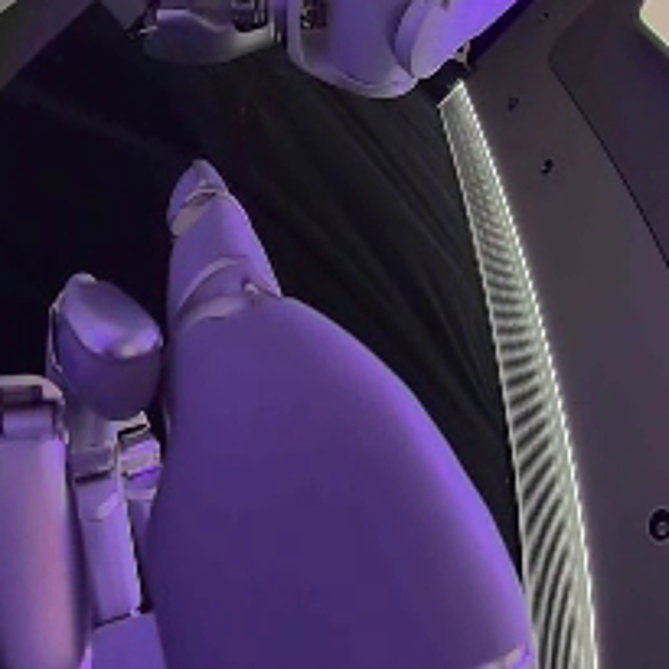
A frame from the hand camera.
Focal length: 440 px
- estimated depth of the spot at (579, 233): 1.8 metres
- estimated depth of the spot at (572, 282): 1.8 metres
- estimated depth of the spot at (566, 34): 2.2 metres
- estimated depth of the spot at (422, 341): 1.4 metres
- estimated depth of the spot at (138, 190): 0.8 metres
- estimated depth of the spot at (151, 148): 0.8 metres
